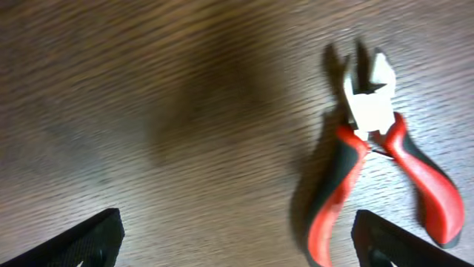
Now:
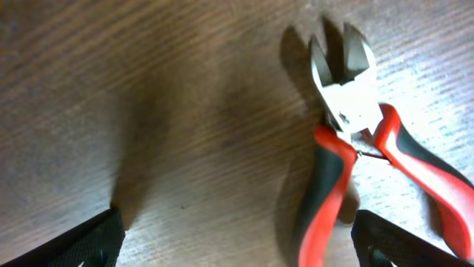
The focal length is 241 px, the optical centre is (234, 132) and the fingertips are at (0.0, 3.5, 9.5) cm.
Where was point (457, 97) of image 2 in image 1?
[449, 112]
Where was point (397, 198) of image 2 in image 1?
[392, 190]
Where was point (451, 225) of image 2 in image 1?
[433, 217]
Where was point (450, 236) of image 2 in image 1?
[431, 227]
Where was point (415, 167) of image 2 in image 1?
[413, 166]
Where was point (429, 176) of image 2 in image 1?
[423, 174]
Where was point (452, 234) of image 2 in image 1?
[432, 225]
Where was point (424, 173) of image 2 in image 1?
[420, 171]
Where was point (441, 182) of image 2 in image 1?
[432, 180]
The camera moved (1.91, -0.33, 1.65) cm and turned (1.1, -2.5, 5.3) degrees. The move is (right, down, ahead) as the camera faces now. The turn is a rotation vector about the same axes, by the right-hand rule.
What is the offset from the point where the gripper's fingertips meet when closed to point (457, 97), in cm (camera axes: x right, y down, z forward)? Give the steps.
In image 1: (449, 112)
Lens distortion: small
Corrected for the turn = (449, 112) rotated by (-1.1, 2.5, -5.3) degrees = (465, 95)
Parallax in x = 465 - 457 = 8 px, too small to triangulate
Estimated depth ≈ 7.8 cm
Right of the camera = (x - centre x) × depth / focal length = (457 - 234) × 7.8 / 241 = 7.2 cm
Down from the camera = (y - centre y) × depth / focal length = (97 - 132) × 7.8 / 241 = -1.1 cm
Offset = (right, down, depth) - fingertips = (7.2, -1.1, 7.8) - (0.0, 3.5, 9.5) = (7.2, -4.6, -1.7) cm
Would closing now pinch that exact spot? no
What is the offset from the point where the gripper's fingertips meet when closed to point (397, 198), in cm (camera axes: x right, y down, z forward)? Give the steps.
In image 1: (392, 190)
Lens distortion: small
Corrected for the turn = (392, 190) rotated by (-1.1, 2.5, -5.3) degrees = (413, 181)
Parallax in y = 181 - 198 = -17 px
Pixels from centre = 181 - 132 = 49 px
Depth = (focal length × move down - pixels from centre × move ahead) / parallax = (241 × (-0.33) - 49 × 1.65) / (-17) = (-79.53 - 80.85) / (-17) = -160.38 / (-17) = 9.4 cm
Right of the camera = (x - centre x) × depth / focal length = (397 - 234) × 9.4 / 241 = 6.4 cm
Down from the camera = (y - centre y) × depth / focal length = (198 - 132) × 9.4 / 241 = 2.6 cm
Offset = (right, down, depth) - fingertips = (6.4, 2.6, 9.4) - (0.0, 3.5, 9.5) = (6.4, -0.9, -0.1) cm
Would closing now pinch that exact spot? no
